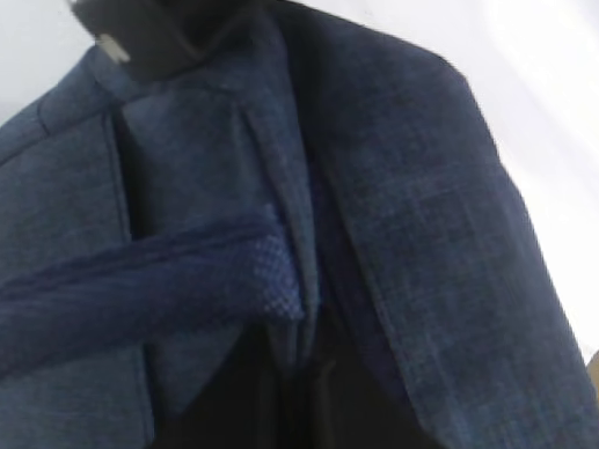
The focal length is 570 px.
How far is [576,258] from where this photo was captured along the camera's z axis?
405 millimetres

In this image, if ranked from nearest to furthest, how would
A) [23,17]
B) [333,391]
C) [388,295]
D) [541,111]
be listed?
[333,391], [388,295], [23,17], [541,111]

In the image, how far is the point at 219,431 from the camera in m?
0.075

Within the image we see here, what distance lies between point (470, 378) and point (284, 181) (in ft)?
0.176

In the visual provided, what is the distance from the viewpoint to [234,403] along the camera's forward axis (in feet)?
0.268

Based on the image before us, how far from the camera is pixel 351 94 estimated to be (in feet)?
0.396

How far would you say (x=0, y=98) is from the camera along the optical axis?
0.258 m

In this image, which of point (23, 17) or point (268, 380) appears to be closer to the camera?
point (268, 380)

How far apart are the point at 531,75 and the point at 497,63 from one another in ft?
0.100

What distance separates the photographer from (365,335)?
115mm

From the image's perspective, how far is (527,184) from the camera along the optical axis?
15.42 inches

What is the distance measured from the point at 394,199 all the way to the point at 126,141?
6.0 cm

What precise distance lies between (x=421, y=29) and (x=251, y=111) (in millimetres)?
287

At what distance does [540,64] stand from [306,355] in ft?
1.238

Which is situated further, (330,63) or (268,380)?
(330,63)

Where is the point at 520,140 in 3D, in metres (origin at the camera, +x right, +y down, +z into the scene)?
(0.150, -0.057, 0.392)

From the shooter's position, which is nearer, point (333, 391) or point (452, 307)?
point (333, 391)

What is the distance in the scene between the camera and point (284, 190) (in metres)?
0.107

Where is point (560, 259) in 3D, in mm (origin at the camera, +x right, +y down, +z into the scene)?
(176, 24, 397)

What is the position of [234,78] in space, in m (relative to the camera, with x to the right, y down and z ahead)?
(-0.013, -0.029, 0.111)

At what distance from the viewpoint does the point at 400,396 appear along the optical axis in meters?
0.113

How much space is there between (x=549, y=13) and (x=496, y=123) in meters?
0.102

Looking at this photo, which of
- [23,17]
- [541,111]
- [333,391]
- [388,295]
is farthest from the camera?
[541,111]
